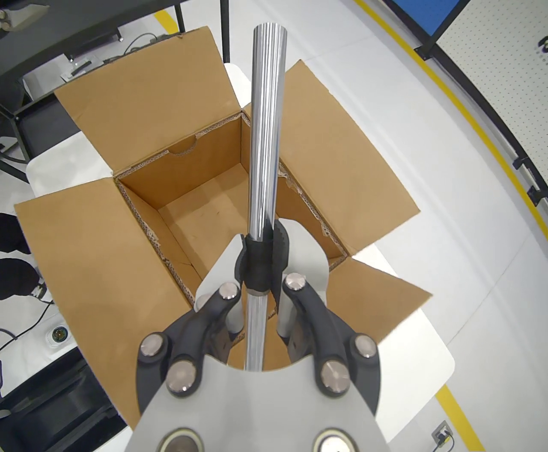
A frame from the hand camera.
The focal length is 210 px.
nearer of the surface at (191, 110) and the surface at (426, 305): the surface at (191, 110)
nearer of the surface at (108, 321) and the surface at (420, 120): the surface at (108, 321)
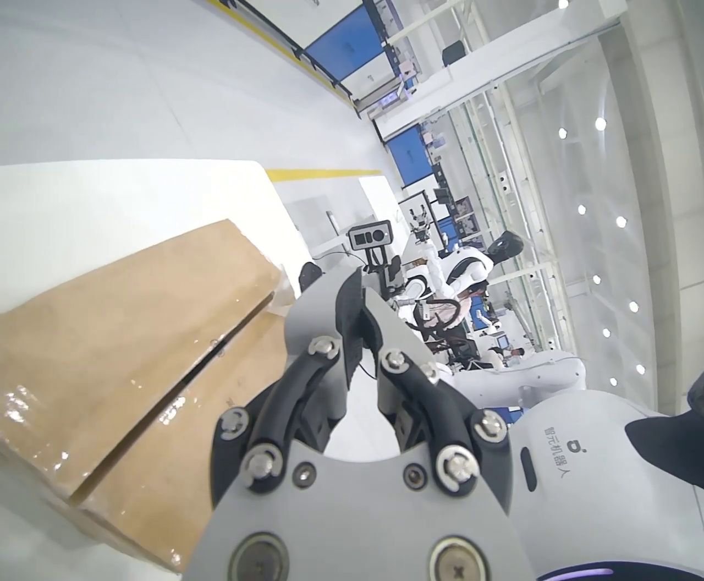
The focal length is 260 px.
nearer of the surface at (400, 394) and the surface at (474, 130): the surface at (400, 394)
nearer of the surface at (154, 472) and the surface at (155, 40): the surface at (154, 472)
